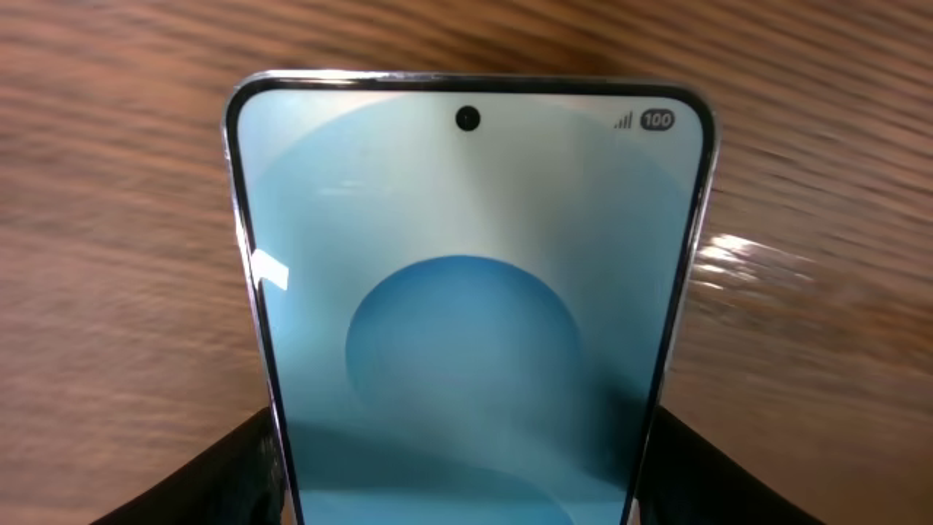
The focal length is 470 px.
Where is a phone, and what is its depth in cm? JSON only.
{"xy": [468, 209], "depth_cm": 6.6}
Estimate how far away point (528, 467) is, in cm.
8.5
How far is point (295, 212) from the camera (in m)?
0.066
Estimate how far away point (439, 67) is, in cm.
7.3
